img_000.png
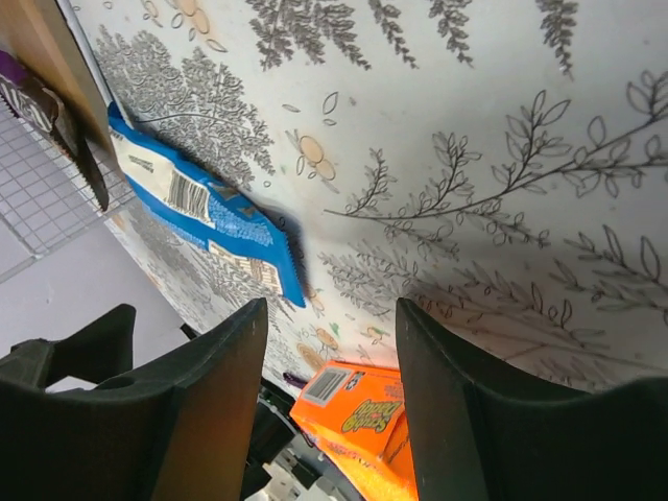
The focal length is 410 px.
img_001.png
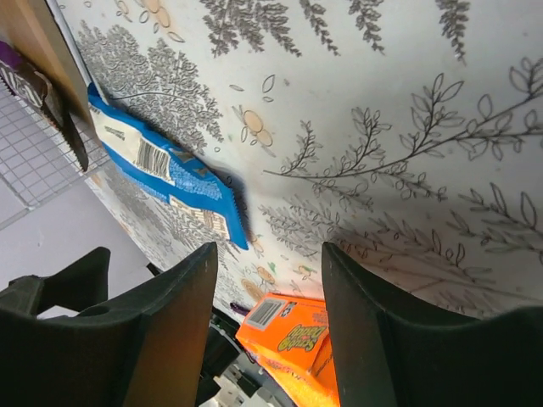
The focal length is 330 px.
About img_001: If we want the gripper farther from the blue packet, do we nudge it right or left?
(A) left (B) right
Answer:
B
